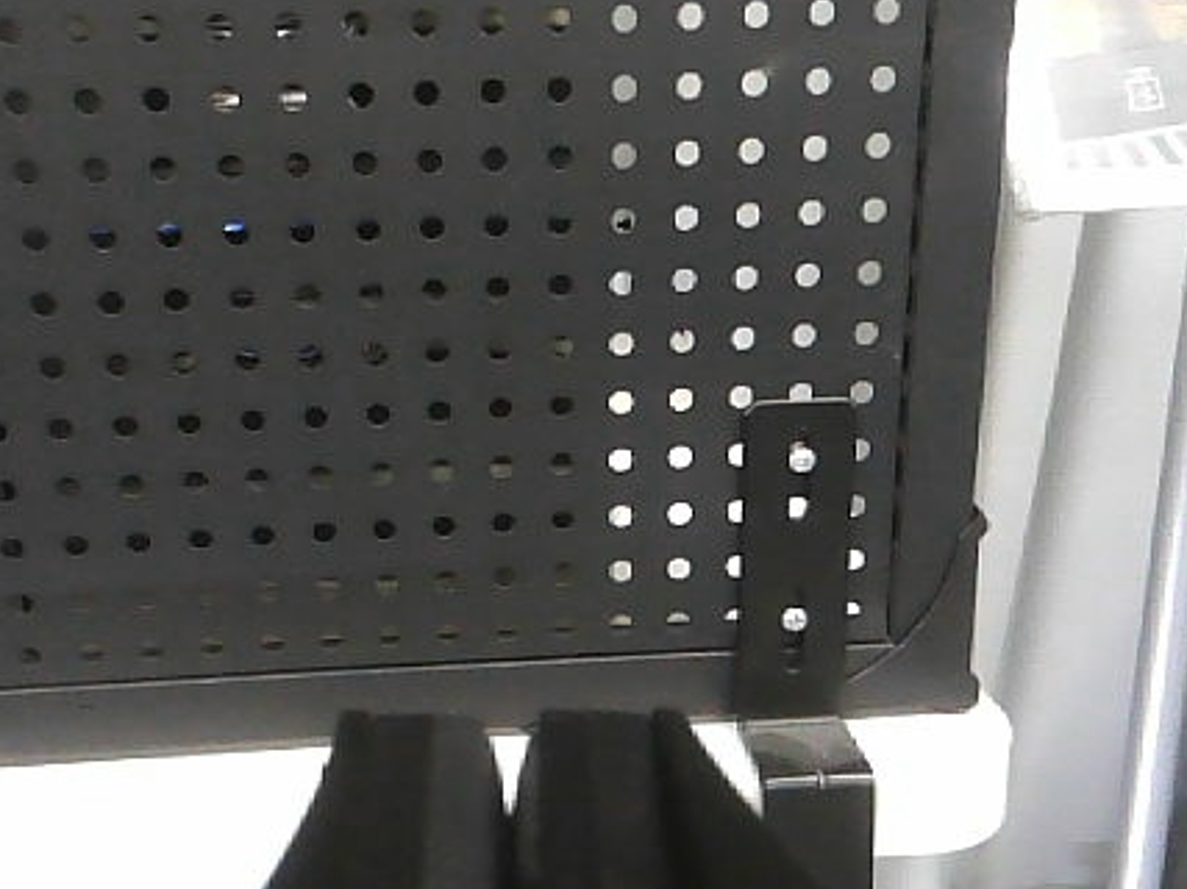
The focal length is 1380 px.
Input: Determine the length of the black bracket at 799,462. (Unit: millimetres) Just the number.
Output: 89
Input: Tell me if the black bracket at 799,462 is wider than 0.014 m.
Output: Yes
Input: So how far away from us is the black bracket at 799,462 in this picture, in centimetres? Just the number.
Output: 36.3
